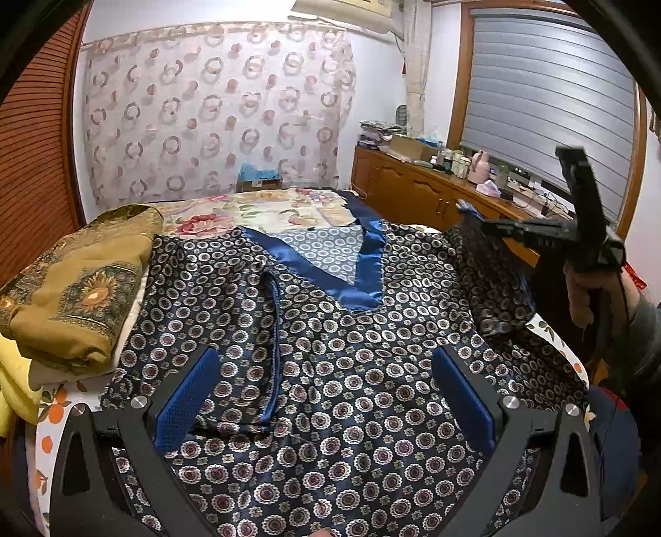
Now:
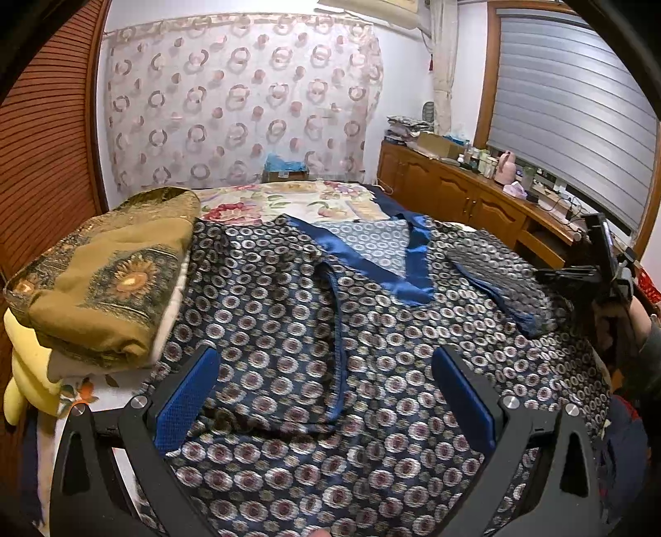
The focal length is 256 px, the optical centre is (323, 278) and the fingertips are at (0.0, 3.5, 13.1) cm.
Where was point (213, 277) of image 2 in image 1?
[167, 290]
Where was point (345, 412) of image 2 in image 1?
[276, 414]
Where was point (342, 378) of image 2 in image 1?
[276, 383]
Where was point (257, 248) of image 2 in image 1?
[212, 260]
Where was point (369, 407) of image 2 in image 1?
[300, 410]
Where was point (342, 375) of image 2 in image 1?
[277, 379]
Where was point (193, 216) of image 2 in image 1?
[153, 232]
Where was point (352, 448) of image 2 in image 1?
[282, 449]
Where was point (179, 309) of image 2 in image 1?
[136, 320]
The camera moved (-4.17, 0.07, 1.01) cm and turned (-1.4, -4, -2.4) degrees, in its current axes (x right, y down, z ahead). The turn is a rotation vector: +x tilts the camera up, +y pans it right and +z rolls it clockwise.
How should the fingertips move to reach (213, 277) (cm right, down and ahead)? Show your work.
Same point in image 1: (167, 290)
Lens distortion: too large to triangulate
Depth by eye ~ 24.8 cm
Right of the camera ~ -11.5 cm
Down from the camera ~ -0.1 cm
Offset = (right, down, depth) - fingertips = (-11.5, -0.1, 24.8) - (0.0, 3.5, 13.1) = (-11.5, -3.6, 11.7) cm
Between the fingers? no
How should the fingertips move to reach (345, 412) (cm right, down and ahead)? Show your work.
Same point in image 1: (276, 414)
Lens distortion: too large to triangulate
Depth by eye ~ 16.3 cm
Right of the camera ~ 1.5 cm
Down from the camera ~ 9.5 cm
Offset = (right, down, depth) - fingertips = (1.5, 9.5, 16.3) - (0.0, 3.5, 13.1) = (1.5, 6.0, 3.2) cm
Between the fingers? no
